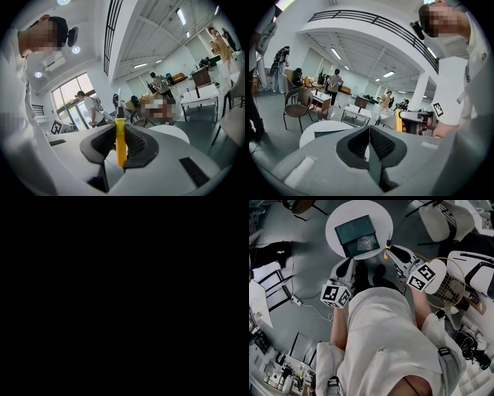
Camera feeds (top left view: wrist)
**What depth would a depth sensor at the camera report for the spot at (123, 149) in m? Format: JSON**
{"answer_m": 0.09}

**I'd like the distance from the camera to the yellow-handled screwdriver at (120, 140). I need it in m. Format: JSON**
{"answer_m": 0.10}

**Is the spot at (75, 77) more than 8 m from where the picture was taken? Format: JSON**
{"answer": false}

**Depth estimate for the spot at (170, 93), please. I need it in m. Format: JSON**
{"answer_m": 2.03}

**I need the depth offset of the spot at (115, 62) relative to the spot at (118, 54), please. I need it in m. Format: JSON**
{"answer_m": 0.37}

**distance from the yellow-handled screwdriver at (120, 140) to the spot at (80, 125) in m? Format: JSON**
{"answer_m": 5.11}

